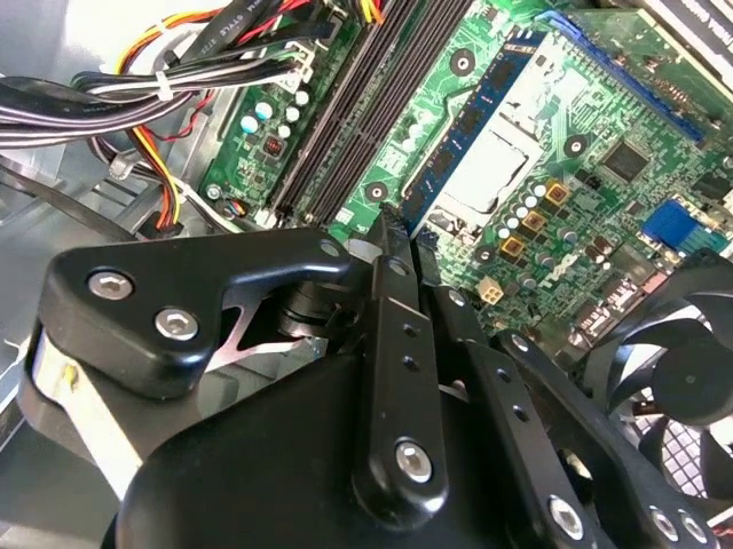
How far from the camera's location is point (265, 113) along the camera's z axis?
0.210 meters

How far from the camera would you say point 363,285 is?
0.117m

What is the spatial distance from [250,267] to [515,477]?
6.1 centimetres

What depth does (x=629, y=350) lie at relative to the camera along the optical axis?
22.8 centimetres

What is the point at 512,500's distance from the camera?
68mm

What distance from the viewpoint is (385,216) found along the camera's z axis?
6.37 inches

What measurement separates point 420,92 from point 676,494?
0.608ft

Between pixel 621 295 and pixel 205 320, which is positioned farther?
pixel 621 295

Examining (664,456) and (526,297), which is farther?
(526,297)

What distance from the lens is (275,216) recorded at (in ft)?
0.770

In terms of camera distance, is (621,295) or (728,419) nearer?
(728,419)

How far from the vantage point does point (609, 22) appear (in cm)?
16.1

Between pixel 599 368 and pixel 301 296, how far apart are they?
0.190 metres

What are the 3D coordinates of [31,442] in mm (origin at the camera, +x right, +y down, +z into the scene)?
(-143, 73, 192)

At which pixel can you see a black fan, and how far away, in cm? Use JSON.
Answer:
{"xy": [676, 379], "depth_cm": 19.4}

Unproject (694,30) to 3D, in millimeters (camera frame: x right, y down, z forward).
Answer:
(105, -77, 142)

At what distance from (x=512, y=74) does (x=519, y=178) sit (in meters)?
0.093

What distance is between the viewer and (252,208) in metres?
0.242

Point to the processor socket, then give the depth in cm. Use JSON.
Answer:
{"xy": [495, 172], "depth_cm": 23.2}
